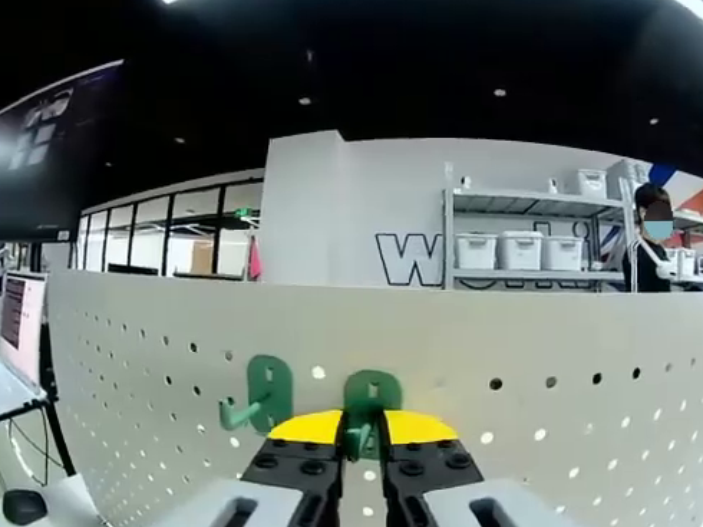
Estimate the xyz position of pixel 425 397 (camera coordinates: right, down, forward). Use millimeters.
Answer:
(31, 56, 116)

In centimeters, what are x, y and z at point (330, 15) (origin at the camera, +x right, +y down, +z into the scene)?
(-15.4, -172.2, 158.0)

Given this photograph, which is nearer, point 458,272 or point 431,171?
point 458,272

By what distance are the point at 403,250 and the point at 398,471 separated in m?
2.55

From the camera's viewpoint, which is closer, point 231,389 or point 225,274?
point 231,389

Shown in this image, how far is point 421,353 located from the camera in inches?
4.66

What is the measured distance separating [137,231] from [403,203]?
407.2cm

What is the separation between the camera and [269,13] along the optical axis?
154.3 centimetres

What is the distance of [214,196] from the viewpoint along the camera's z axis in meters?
3.61

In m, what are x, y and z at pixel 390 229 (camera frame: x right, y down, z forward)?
(0.343, -0.300, 2.620)

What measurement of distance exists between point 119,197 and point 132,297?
534.8 centimetres

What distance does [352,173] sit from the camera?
2.77m

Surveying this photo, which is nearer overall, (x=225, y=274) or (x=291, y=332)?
(x=291, y=332)

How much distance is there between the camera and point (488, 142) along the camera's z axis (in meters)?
2.46

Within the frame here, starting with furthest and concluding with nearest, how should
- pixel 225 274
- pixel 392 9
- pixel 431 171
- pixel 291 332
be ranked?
pixel 225 274 > pixel 431 171 > pixel 392 9 > pixel 291 332

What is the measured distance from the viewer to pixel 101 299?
0.18 metres

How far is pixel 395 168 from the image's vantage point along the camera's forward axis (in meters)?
2.67

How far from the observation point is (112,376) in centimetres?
17.3

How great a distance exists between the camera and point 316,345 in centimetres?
13.0

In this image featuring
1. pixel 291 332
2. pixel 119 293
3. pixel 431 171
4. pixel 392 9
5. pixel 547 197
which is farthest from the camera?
pixel 431 171

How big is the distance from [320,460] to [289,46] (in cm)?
255.3

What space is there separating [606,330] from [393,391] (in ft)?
0.33

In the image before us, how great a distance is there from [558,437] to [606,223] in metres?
2.97
